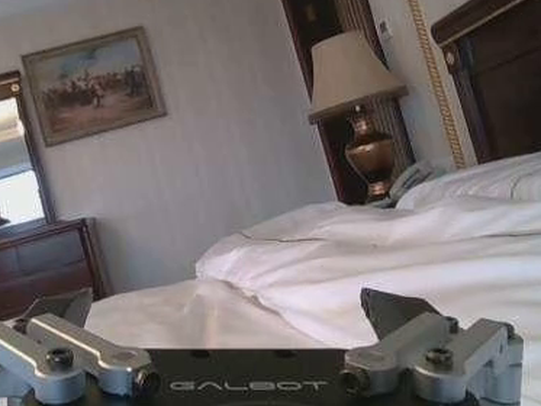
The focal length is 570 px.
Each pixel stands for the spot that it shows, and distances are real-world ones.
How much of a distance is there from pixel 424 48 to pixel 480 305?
1.957 meters

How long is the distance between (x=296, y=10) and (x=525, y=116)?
2.117m

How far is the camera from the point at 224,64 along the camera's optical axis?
3629 millimetres

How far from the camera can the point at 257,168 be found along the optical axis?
12.017 ft

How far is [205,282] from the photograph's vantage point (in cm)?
131.3

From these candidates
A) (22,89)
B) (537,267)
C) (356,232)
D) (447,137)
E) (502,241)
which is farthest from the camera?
(22,89)

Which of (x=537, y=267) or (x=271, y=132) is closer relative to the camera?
(x=537, y=267)

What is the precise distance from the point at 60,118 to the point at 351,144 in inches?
75.14

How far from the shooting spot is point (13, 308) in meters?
2.922

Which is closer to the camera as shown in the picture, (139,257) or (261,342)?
(261,342)

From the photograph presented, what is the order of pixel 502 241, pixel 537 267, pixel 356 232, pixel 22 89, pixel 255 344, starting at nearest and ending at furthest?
pixel 537 267 < pixel 502 241 < pixel 255 344 < pixel 356 232 < pixel 22 89

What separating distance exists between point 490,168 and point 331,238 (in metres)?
0.768

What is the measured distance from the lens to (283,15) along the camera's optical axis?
3.717 m

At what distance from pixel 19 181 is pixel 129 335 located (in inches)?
109.57

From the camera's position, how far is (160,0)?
3545 millimetres

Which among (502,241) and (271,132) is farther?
(271,132)

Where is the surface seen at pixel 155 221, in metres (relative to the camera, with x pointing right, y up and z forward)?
(-0.724, -0.112, 3.522)

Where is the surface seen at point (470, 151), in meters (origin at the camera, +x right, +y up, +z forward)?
(0.710, 0.189, 2.126)

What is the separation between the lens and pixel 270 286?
854 millimetres

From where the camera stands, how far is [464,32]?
1882 millimetres

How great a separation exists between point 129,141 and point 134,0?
3.008 ft

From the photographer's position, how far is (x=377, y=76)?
7.705 ft

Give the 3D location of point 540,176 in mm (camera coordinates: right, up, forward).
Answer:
(557, 59, 1254)
